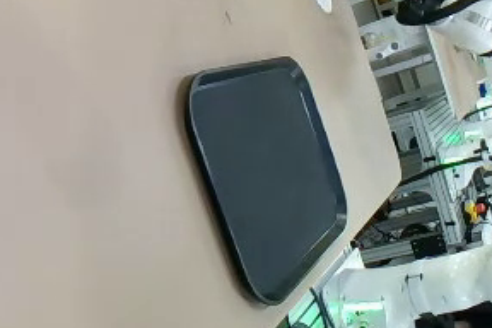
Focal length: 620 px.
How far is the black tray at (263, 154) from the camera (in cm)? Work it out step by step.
Real size ~ 26.6 cm
Opposite edges: (234, 67), (305, 273)
Size in the image = sqrt((305 - 234)**2 + (273 - 67)**2) = 218 px
Distance = focal length * real size / size in the image = 620 * 26.6 / 218 = 75.7 cm
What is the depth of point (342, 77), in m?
1.084
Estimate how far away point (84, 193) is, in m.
0.461
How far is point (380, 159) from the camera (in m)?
1.173
